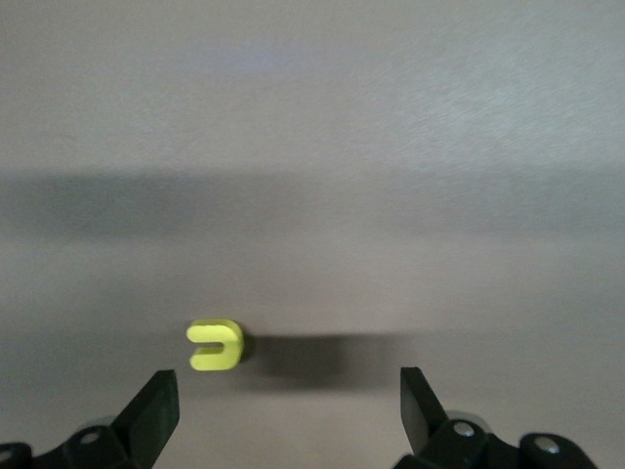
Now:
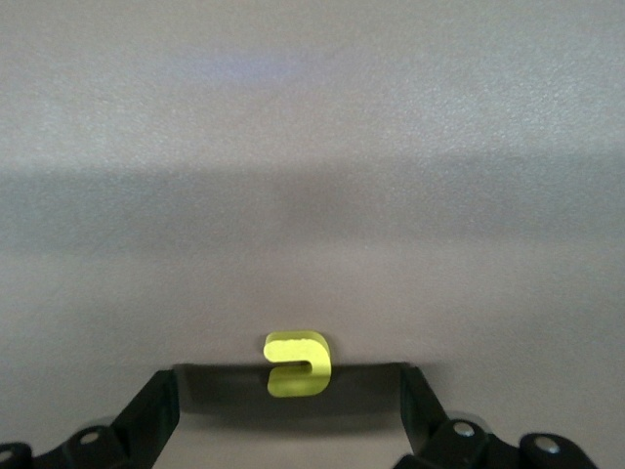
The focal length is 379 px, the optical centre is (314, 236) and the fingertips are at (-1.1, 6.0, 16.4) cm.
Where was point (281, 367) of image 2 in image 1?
[202, 347]
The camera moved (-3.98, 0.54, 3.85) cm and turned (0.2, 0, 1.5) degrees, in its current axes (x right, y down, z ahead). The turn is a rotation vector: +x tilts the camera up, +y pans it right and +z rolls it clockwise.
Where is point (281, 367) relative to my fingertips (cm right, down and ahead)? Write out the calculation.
Match in image 1: (202, 347)
Lens distortion: small
Corrected for the turn = (202, 347) rotated by (-0.2, 0, -1.5) degrees = (205, 351)
Parallax in x = 205 - 281 = -76 px
Pixels from centre = 205 - 314 = -109 px
Depth = (focal length * move right - pixels from centre * move ahead) / parallax = (379 * (-3.98) - (-109) * 3.85) / (-76) = (-1508.42 - (-419.65)) / (-76) = -1088.77 / (-76) = 14.3 cm
Right of the camera = (x - centre x) * depth / focal length = (281 - 314) * 14.3 / 379 = -1.2 cm
Down from the camera = (y - centre y) * depth / focal length = (367 - 236) * 14.3 / 379 = 4.9 cm
Offset = (right, down, depth) - fingertips = (-1.2, 4.9, 14.3) - (-1.1, 6.0, 16.4) = (-0.1, -1.1, -2.1) cm
Between the fingers? maybe
